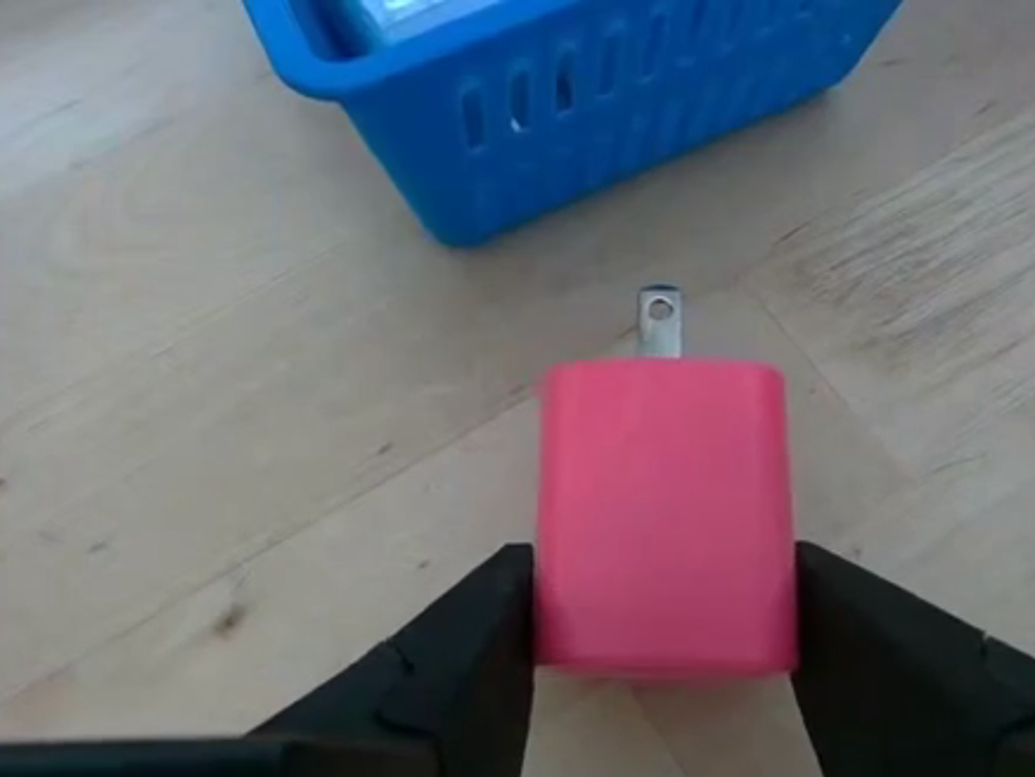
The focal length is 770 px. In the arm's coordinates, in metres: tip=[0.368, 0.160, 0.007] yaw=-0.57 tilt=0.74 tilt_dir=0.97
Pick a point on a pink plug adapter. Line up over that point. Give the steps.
Pink plug adapter: pixel (664, 515)
Spot straight below the gripper: (652, 568)
Error right in the picture ≈ -0.001 m
Error up in the picture ≈ 0.002 m
Picture right, in the arm's axes = (cos(yaw), sin(yaw)) = (cos(-0.57), sin(-0.57)) = (0.842, -0.540)
Picture up, in the arm's axes = (-sin(yaw), cos(yaw)) = (0.540, 0.842)
Move = error right × picture right + error up × picture up = -0.001 × (0.842, -0.540) + 0.002 × (0.540, 0.842) = (0.000, 0.002) m
Target = tip + move = (0.368, 0.160) + (0.000, 0.002) = (0.368, 0.162) m
Length of the move = √(0.000² + 0.002²) = 0.002 m
Already lined up (within 0.02 m)? 0.002 < 0.02, so yes
